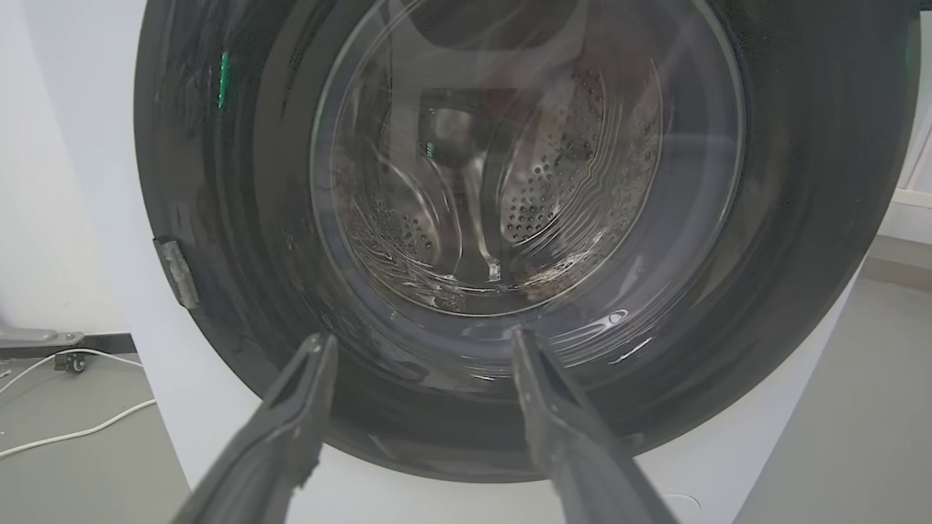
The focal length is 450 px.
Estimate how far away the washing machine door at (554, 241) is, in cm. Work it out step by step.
Actual size ≈ 49.2 cm
Edges: (153, 241), (871, 241)
Apparent size = 871 − 153 = 718 px
Distance from the camera = focal length × actual size / apparent size = 450 × 49.2 / 718 = 30.8 cm
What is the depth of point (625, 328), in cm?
39.1
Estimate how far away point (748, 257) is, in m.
0.33
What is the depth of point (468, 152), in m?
0.36
